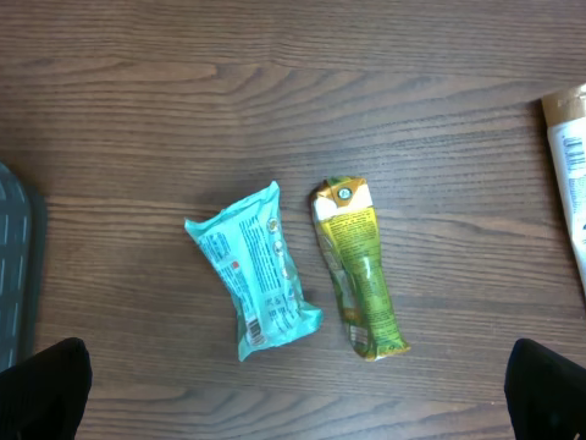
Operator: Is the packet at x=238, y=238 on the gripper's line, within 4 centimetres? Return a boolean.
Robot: False
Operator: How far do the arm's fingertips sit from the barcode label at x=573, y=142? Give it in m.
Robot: 0.328 metres.
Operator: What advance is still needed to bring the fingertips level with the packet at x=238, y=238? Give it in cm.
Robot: 20.7 centimetres.
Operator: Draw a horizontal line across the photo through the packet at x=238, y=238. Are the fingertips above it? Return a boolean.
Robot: False.
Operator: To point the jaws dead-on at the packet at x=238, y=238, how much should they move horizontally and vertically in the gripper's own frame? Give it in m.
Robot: Left by 0.042 metres, down by 0.079 metres.
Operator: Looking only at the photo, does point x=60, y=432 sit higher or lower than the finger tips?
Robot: Lower.
